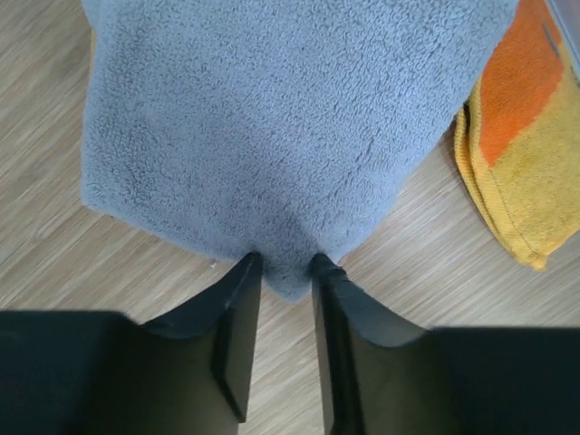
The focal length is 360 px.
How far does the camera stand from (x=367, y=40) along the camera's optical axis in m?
0.123

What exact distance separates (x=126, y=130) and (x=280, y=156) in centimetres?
5.9

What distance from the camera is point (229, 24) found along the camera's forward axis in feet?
0.400

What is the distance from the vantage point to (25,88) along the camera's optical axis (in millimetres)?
158

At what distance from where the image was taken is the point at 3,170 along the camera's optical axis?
0.168 m

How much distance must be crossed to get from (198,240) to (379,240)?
0.100 metres

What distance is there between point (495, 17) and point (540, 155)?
0.306ft

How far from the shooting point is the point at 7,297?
0.188 m

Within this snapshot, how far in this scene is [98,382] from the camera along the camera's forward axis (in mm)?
31

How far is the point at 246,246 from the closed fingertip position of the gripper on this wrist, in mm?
17

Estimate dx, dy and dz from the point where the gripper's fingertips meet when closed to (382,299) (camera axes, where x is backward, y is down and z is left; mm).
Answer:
(-60, 31, -57)

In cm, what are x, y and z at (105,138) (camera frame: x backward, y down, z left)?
(-13.2, -3.0, 7.0)

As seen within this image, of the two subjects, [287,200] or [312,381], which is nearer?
[287,200]

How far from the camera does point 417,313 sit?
215mm

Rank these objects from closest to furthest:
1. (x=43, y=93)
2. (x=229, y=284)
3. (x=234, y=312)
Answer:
(x=234, y=312)
(x=229, y=284)
(x=43, y=93)

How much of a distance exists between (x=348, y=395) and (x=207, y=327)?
2.9cm

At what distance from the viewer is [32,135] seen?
0.165 metres

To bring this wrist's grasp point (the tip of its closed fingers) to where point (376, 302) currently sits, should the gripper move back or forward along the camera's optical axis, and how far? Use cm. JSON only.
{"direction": "back", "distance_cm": 6.0}

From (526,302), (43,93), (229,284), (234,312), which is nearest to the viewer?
(234,312)

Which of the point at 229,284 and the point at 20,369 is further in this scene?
the point at 229,284

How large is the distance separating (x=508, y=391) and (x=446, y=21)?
0.410 feet

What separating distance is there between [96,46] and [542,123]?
0.667 feet

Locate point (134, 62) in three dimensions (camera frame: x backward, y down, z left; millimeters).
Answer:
(-125, -55, 56)

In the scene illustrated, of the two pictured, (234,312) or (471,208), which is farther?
(471,208)

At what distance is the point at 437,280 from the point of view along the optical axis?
0.686ft

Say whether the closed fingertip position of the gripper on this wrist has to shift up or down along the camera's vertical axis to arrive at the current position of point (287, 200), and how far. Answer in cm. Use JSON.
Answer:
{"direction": "up", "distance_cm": 2.4}

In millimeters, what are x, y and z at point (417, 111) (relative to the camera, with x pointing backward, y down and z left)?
(-130, -39, -46)
